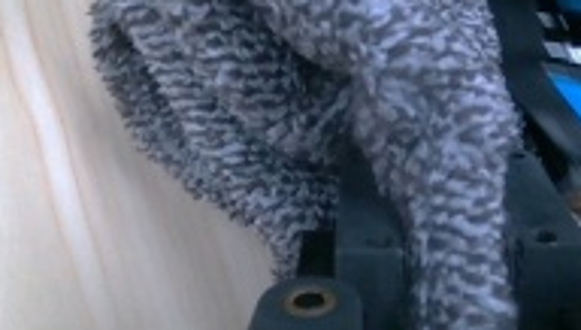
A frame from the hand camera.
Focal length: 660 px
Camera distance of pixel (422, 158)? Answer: 8.2 centimeters.
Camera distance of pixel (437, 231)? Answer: 7.8 centimeters.
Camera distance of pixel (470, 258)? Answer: 7.6 centimeters.
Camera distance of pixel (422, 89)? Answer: 8.3 centimeters.
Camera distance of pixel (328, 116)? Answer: 9.7 centimeters.
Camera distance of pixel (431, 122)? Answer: 8.2 centimeters.
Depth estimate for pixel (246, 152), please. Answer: 11.0 centimeters.
